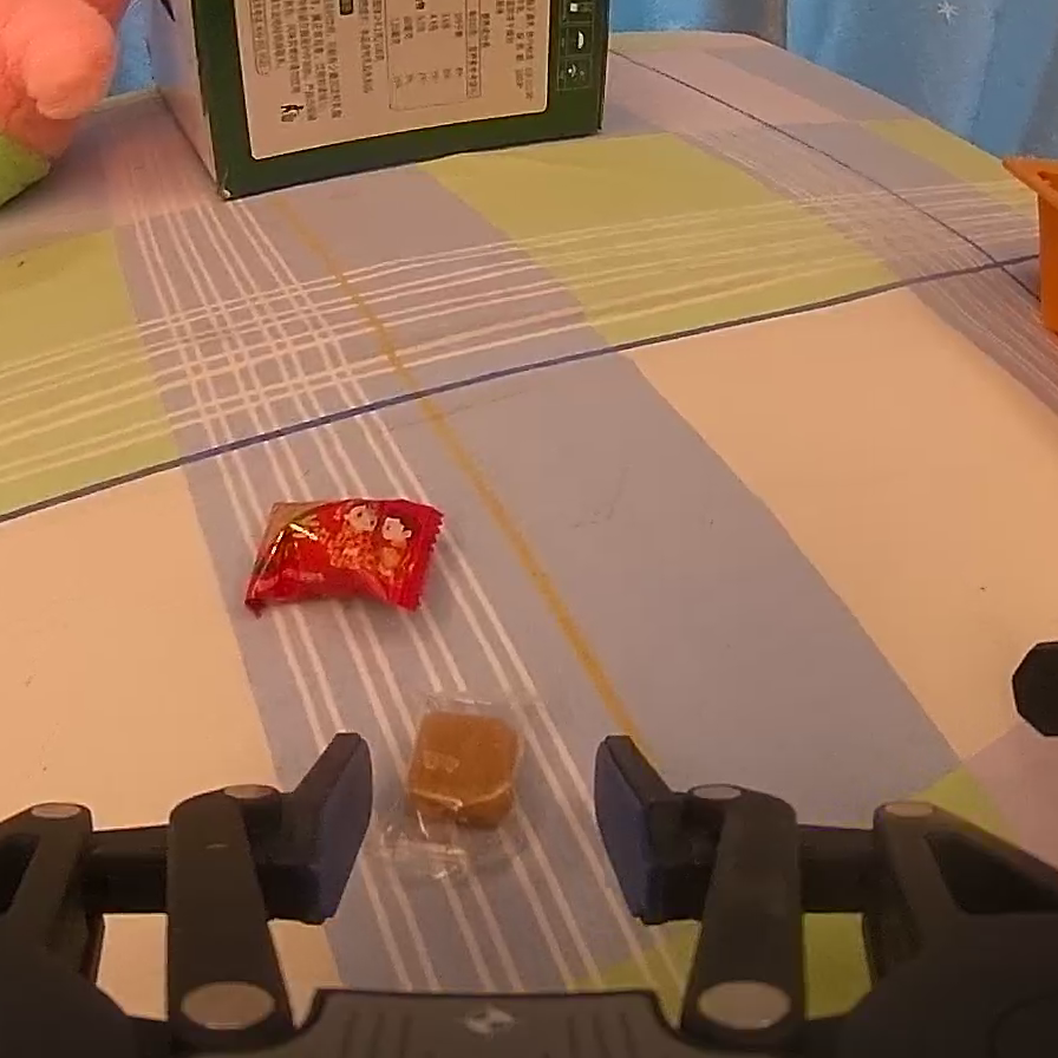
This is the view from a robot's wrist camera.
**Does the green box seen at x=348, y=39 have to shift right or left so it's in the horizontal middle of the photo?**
right

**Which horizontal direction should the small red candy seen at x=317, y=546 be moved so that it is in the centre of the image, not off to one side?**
right

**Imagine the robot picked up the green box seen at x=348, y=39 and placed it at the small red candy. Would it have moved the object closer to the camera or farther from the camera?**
closer

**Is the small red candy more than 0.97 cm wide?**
yes

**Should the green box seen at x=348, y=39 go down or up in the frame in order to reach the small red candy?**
down

